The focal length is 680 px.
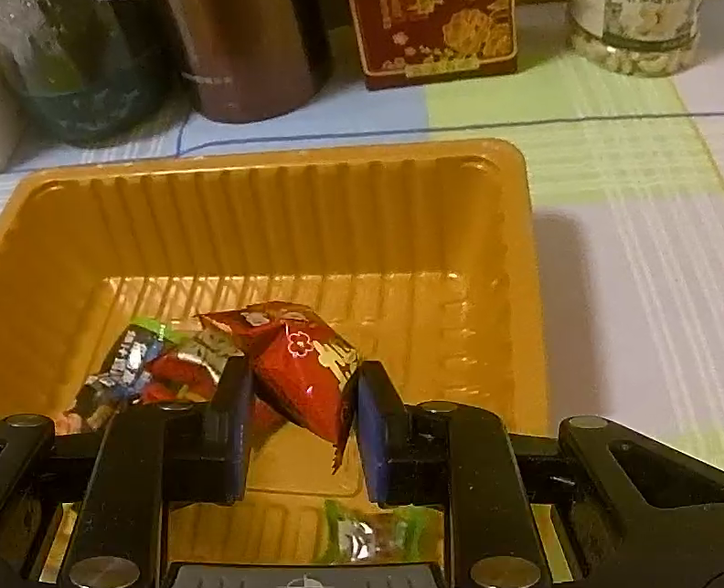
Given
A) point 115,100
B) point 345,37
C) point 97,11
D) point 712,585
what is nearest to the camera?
point 712,585

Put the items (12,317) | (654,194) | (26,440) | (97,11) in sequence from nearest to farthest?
(26,440)
(12,317)
(654,194)
(97,11)

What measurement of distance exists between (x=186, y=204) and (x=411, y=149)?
0.12m

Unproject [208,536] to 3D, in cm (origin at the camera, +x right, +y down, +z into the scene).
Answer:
(-6.3, 10.5, 27.6)

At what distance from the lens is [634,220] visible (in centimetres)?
35.1

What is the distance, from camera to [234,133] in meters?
0.45

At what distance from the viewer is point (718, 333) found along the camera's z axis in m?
0.30

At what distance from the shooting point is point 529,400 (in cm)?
23.0

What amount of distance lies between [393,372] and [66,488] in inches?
9.33

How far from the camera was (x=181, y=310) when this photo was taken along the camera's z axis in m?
0.36

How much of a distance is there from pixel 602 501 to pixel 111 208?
325mm

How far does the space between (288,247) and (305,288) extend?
0.92 inches

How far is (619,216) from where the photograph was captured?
355 millimetres

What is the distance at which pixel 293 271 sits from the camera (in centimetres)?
35.8

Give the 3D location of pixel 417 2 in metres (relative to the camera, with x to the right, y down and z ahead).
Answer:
(0.036, -0.179, 0.395)

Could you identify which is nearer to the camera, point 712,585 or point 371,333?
point 712,585

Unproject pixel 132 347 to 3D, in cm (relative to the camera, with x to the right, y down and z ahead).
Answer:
(-11.1, 2.8, 32.0)

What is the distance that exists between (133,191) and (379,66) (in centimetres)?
18.9

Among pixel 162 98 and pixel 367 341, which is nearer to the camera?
pixel 367 341

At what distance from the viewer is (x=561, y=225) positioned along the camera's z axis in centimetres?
35.8

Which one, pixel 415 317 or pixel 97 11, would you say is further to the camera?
pixel 97 11

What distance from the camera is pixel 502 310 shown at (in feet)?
0.88

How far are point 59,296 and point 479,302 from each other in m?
0.22
